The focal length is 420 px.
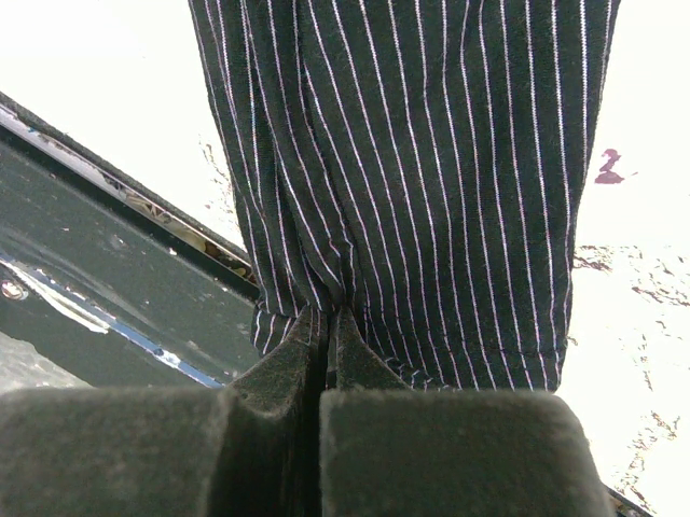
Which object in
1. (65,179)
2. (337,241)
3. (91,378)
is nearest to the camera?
(337,241)

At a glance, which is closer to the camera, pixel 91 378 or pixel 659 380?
pixel 659 380

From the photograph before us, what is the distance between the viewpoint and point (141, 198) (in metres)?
0.158

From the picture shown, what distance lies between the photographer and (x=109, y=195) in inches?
6.47

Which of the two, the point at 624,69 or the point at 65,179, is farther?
the point at 65,179

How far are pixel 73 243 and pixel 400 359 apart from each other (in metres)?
0.147

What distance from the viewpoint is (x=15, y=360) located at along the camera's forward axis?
246 millimetres

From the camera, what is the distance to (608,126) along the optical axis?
10.2cm

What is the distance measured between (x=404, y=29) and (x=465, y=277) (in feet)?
0.213

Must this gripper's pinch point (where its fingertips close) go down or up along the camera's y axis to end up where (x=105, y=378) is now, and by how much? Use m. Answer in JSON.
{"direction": "down", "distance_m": 0.044}

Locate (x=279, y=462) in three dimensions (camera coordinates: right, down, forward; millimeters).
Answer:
(-9, 25, 52)

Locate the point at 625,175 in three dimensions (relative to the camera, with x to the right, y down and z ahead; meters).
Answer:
(0.071, -0.022, 0.107)

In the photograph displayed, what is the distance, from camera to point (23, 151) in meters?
0.162

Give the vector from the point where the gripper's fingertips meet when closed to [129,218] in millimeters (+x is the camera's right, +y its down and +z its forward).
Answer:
(-81, -37, 17)

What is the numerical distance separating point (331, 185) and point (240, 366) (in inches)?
4.52

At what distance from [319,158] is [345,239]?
25 millimetres

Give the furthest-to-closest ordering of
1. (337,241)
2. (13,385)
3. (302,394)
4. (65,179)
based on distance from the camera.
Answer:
(13,385)
(65,179)
(337,241)
(302,394)

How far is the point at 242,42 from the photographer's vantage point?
0.101 meters

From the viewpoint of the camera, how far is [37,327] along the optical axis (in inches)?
8.60

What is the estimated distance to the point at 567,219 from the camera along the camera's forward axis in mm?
107

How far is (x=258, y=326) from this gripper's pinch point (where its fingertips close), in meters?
0.027

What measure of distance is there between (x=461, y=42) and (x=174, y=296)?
149 millimetres

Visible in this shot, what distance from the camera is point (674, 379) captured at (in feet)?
0.444

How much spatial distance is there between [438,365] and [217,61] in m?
0.109

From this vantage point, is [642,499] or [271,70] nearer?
[271,70]

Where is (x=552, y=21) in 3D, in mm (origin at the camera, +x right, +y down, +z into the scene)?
(42, -49, 85)

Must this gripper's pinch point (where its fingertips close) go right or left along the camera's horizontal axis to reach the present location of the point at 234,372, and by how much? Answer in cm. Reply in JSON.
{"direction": "left", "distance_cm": 4.8}
